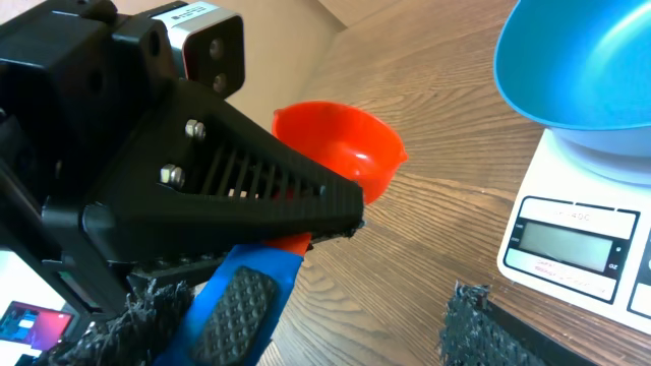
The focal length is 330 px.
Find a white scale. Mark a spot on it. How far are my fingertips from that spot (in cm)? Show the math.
Where the fingertips would meet: pixel (322, 302), depth ≈ 9.5 cm
White scale: pixel (575, 250), depth ≈ 20.9 cm
Forward = object depth − fingertip depth = 20.9 − 9.5 = 11.4 cm
Right of the fingertips ≈ 16.1 cm
Down from the fingertips ≈ 0.9 cm
Total distance = √(forward² + right² + down²) = √(11.4² + 16.1² + 0.9²) = 19.7 cm
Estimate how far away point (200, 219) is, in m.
0.089
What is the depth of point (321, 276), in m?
0.452
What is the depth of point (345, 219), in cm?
11.1
